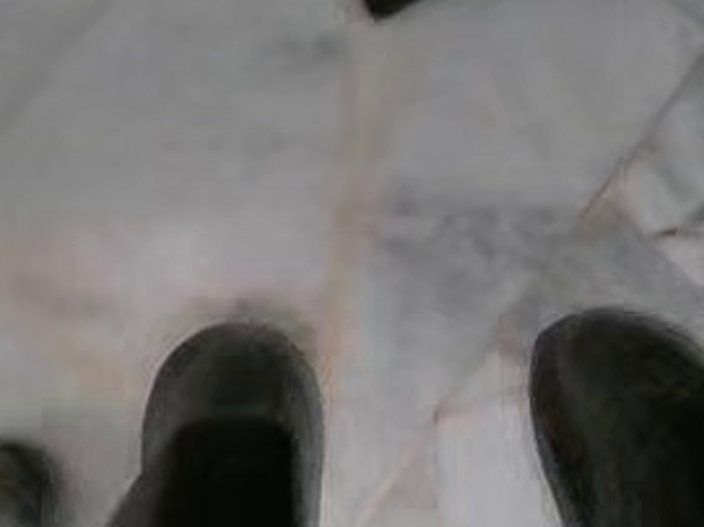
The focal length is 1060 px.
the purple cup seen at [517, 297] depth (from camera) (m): not in the image
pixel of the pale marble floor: [113, 71]
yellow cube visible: no
